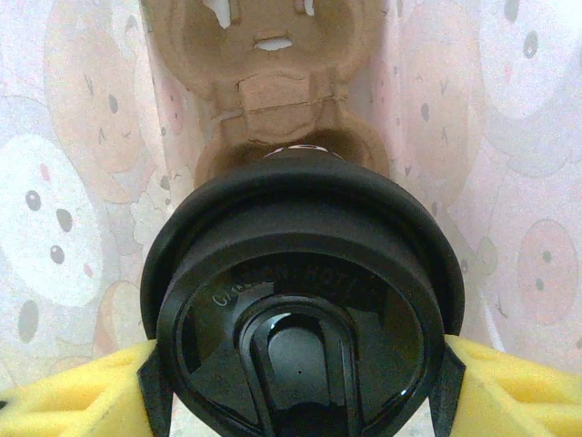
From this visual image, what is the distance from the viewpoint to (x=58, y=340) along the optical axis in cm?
9.4

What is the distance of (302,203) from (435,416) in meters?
0.06

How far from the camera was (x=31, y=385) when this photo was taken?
69 millimetres

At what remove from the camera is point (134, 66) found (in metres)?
0.15

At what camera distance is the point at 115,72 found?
0.14 meters

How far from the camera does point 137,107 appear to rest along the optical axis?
152 millimetres

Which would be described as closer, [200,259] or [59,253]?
[200,259]

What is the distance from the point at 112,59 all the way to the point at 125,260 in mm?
77

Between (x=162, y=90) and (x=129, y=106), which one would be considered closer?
(x=129, y=106)

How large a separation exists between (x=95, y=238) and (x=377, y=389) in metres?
0.10

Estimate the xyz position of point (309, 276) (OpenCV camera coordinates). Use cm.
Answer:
(0.4, 1.3, 7.8)

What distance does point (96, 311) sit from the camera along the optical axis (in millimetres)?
111

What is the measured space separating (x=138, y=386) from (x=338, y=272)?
0.05 meters

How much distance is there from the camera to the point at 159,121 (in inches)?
6.80

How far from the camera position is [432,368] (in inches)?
3.37

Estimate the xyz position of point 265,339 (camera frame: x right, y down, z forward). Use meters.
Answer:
(-0.007, 0.028, 0.083)

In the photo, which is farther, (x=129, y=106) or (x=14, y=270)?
(x=129, y=106)

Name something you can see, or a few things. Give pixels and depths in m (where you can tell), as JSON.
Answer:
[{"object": "brown pulp cup carrier", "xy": [273, 82]}, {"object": "takeout coffee", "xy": [305, 292], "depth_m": 0.079}]
